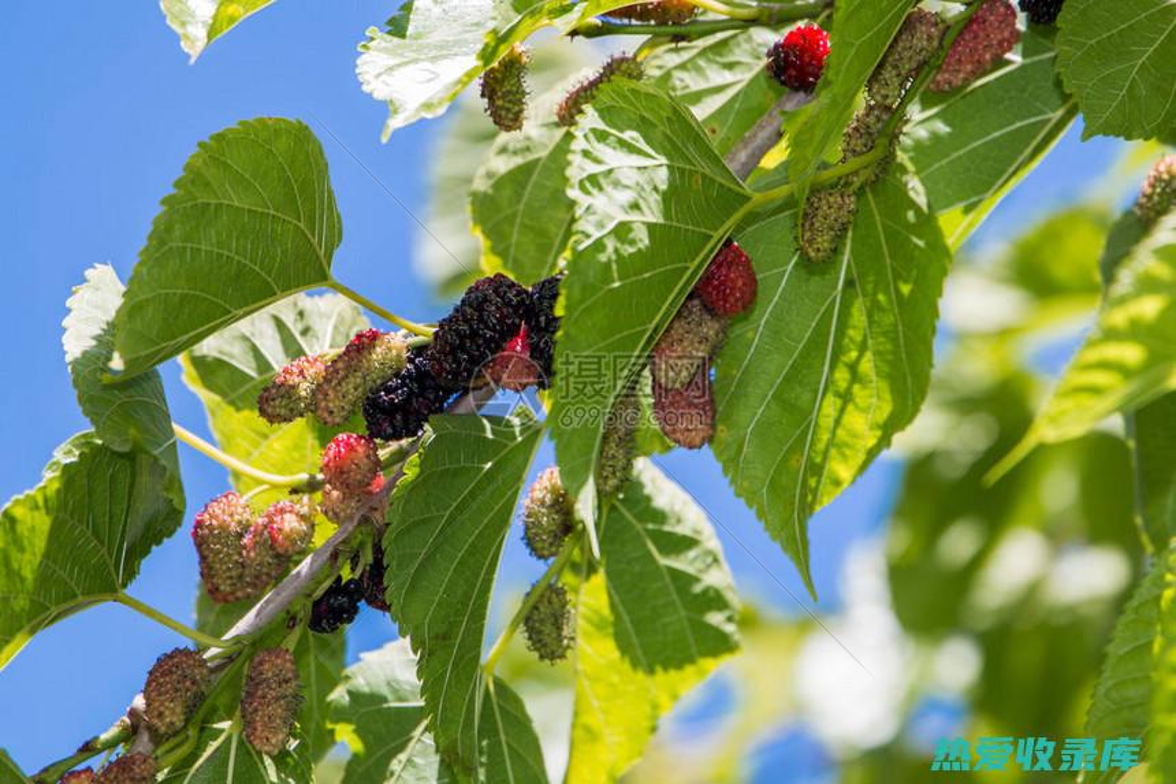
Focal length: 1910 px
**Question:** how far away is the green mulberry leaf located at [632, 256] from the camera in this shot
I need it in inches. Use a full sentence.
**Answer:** The camera is separated from the green mulberry leaf located at [632, 256] by 13.4 inches.

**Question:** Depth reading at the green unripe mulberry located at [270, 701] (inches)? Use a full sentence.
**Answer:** From the lens, the green unripe mulberry located at [270, 701] is about 14.6 inches away.

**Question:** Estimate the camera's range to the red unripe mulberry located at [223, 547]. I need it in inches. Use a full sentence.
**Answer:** The camera sees the red unripe mulberry located at [223, 547] at a depth of 15.5 inches.

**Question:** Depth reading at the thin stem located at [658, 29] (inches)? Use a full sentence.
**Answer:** The thin stem located at [658, 29] is at a depth of 15.0 inches.

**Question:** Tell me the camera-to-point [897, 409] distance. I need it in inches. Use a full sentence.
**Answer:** Point [897, 409] has a depth from the camera of 15.2 inches.

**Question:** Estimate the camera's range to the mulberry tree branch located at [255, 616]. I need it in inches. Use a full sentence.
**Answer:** In camera coordinates, the mulberry tree branch located at [255, 616] has a depth of 14.9 inches.

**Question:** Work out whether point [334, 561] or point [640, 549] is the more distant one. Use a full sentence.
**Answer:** Between point [334, 561] and point [640, 549], the object deeper in the scene is point [640, 549].

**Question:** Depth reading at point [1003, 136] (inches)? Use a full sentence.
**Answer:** From the lens, point [1003, 136] is about 16.4 inches away.

